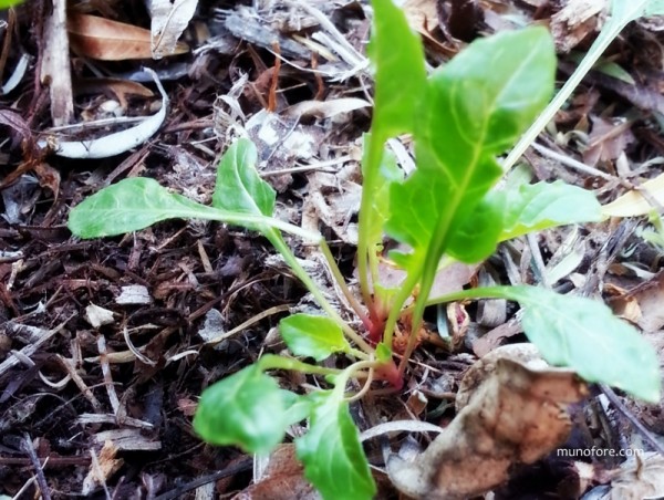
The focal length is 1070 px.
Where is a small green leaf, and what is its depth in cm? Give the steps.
Position in the image: (589, 340)
Edges: (501, 288), (660, 384)
Size in the image = √((660 - 501)² + (384 - 288)²) = 186 px
Physical size ≈ 4.8 cm
Depth = focal length × physical size / size in the image = 1070 × 4.8 / 186 = 27.6 cm
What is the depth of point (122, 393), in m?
0.346
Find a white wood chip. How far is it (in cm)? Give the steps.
Position in the image: (114, 138)
Edges: (58, 155), (167, 110)
Size in the image = √((167 - 58)² + (155 - 110)²) = 118 px
Physical size ≈ 4.4 cm
Depth = focal length × physical size / size in the image = 1070 × 4.4 / 118 = 39.9 cm
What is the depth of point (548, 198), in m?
0.314
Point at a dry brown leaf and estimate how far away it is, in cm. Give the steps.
Position in the image: (110, 39)
Edges: (68, 30), (186, 51)
Size in the image = √((186 - 68)² + (51 - 30)²) = 120 px
Physical size ≈ 4.8 cm
Depth = focal length × physical size / size in the image = 1070 × 4.8 / 120 = 42.8 cm
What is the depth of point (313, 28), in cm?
42.7
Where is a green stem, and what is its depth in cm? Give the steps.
Position in the image: (364, 209)
Edges: (364, 302), (373, 134)
Size in the image = √((373 - 364)² + (302 - 134)²) = 168 px
Physical size ≈ 4.8 cm
Depth = focal length × physical size / size in the image = 1070 × 4.8 / 168 = 30.6 cm
